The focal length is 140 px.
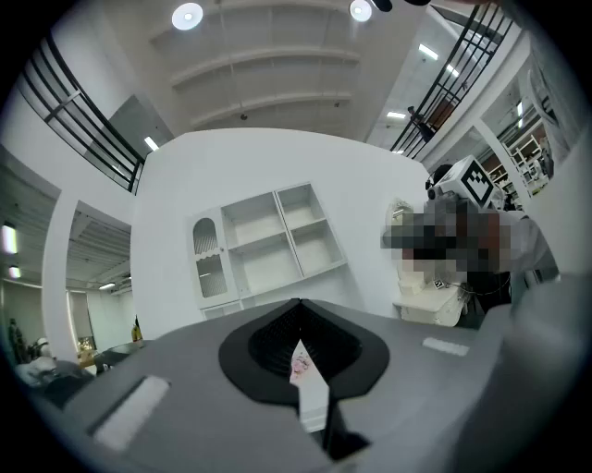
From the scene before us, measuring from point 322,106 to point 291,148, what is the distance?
388.2 centimetres

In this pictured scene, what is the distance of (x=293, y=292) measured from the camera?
3.290 ft

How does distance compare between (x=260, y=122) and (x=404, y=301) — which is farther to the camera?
(x=260, y=122)

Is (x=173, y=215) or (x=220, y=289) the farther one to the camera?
(x=173, y=215)

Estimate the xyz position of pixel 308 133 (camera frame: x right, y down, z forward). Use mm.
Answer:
(136, -1257, 1507)

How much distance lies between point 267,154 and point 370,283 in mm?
1604

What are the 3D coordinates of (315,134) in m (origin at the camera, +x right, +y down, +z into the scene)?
(0.228, -1.248, 1.510)

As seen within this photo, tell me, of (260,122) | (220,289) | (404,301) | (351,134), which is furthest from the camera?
(351,134)

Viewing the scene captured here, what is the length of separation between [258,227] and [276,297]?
575mm

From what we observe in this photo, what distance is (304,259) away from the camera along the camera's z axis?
1082mm

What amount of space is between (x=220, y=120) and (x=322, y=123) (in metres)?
3.161

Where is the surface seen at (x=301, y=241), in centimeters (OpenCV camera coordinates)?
(2.9, 5.7, 112.0)

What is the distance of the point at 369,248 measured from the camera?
3.690 ft

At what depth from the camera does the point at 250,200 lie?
0.956 metres

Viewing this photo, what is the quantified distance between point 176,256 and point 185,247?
5.16 inches

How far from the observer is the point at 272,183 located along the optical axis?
4.145ft

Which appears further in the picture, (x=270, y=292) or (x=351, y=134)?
(x=351, y=134)

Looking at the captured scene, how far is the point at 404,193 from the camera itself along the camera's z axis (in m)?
1.313

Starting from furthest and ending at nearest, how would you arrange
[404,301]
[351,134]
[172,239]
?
[351,134]
[172,239]
[404,301]

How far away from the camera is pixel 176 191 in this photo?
121.4 cm

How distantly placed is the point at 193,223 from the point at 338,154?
5.086 feet

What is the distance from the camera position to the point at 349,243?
3.705 feet

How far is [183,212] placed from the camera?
114.5 cm
